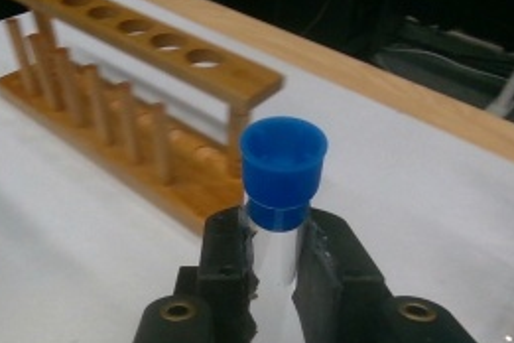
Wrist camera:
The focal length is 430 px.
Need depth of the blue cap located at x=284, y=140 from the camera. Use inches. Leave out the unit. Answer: 3
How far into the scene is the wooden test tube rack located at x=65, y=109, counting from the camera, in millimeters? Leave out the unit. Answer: 329
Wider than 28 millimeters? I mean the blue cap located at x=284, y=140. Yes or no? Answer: No
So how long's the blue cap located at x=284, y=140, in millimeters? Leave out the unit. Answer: 20
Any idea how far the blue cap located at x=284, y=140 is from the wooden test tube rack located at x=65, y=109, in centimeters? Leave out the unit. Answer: 30
